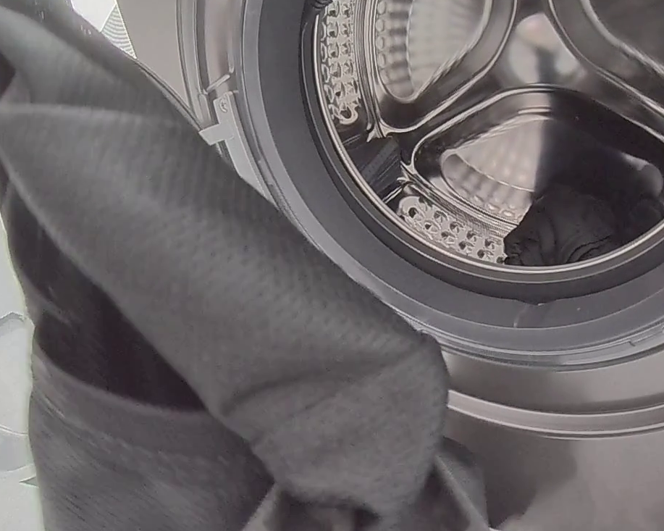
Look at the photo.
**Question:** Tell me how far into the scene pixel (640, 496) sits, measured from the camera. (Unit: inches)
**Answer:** 8.5 inches

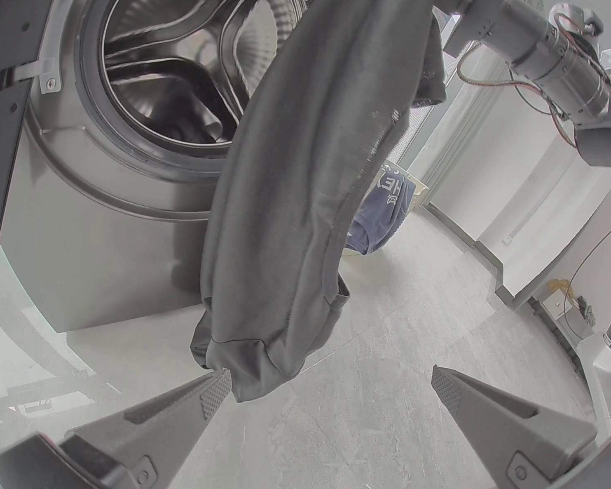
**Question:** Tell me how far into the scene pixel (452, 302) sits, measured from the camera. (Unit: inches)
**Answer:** 35.7 inches

